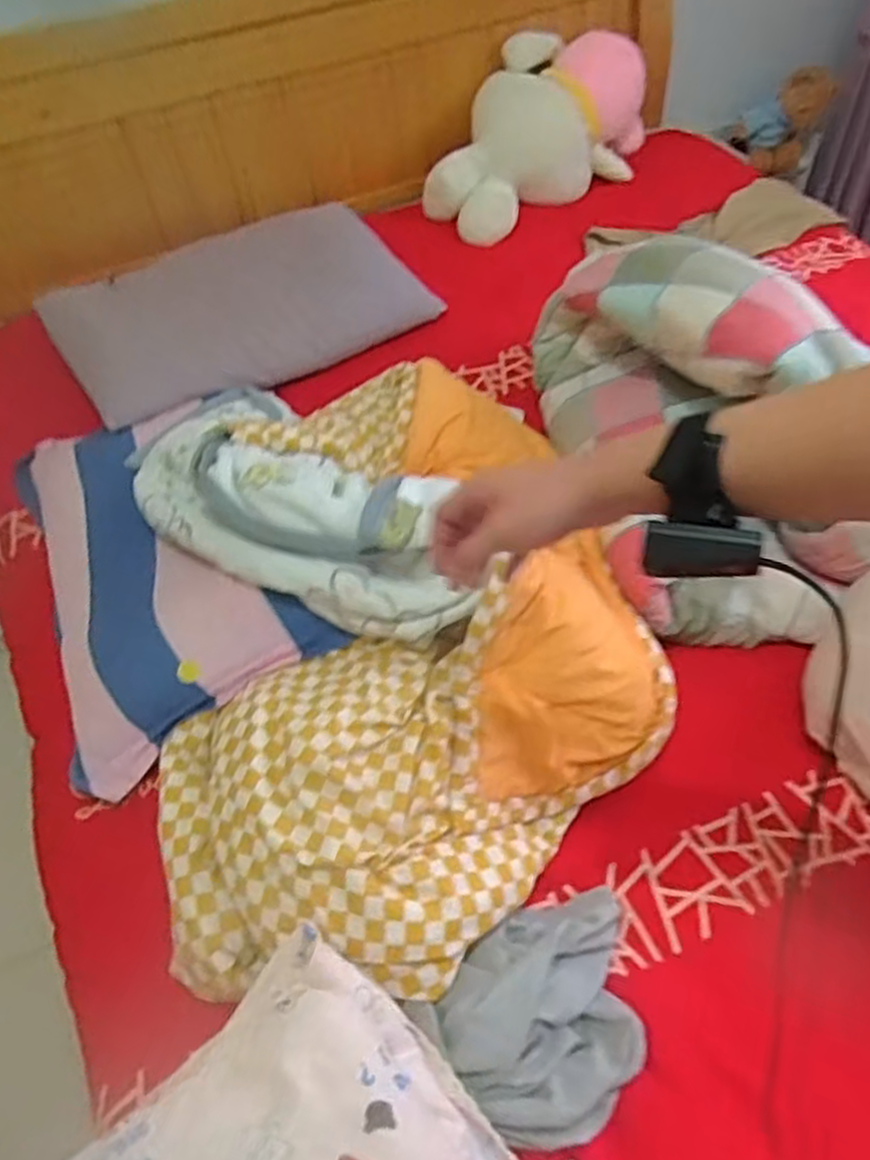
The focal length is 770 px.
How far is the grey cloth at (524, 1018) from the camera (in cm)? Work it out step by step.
Endpoints: (438, 1050), (621, 908)
Real size ≈ 23.9 cm
Size in pixels = √((621 − 438)² + (1050 − 908)²) = 232 px
Distance from the camera = focal length × real size ÷ size in pixels = 770 × 23.9 ÷ 232 = 79.3 cm
